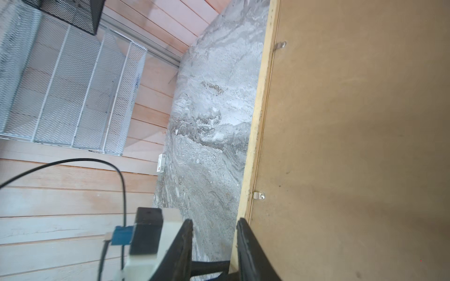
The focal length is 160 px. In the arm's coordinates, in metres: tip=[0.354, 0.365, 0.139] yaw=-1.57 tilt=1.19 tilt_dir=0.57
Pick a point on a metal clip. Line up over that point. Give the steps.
Metal clip: pixel (258, 195)
Where the gripper would land: (302, 221)
Gap right in the picture ≈ -0.050 m
Gap up in the picture ≈ 0.027 m
Picture right, in the arm's axes = (cos(yaw), sin(yaw)) = (cos(-1.57), sin(-1.57)) = (0.001, -1.000)
Picture up, in the arm's axes = (-sin(yaw), cos(yaw)) = (1.000, 0.001)
Move = gap right × picture right + gap up × picture up = -0.050 × (0.001, -1.000) + 0.027 × (1.000, 0.001) = (0.027, 0.050) m
Goal = tip + move = (0.354, 0.365) + (0.027, 0.050) = (0.381, 0.415) m
Length of the move = √(0.027² + 0.050²) = 0.057 m
Lined up before the move (within 0.02 m)? 0.057 ≥ 0.02, so no
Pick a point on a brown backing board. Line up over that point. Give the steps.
Brown backing board: pixel (350, 218)
Where the gripper would land: (302, 221)
Gap right in the picture ≈ 0.039 m
Gap up in the picture ≈ 0.003 m
Picture right, in the arm's axes = (cos(yaw), sin(yaw)) = (cos(-1.57), sin(-1.57)) = (0.001, -1.000)
Picture up, in the arm's axes = (-sin(yaw), cos(yaw)) = (1.000, 0.001)
Move = gap right × picture right + gap up × picture up = 0.039 × (0.001, -1.000) + 0.003 × (1.000, 0.001) = (0.003, -0.039) m
Goal = tip + move = (0.354, 0.365) + (0.003, -0.039) = (0.357, 0.326) m
Length of the move = √(0.003² + (-0.039)²) = 0.039 m
Lined up before the move (within 0.02 m)? 0.039 ≥ 0.02, so no
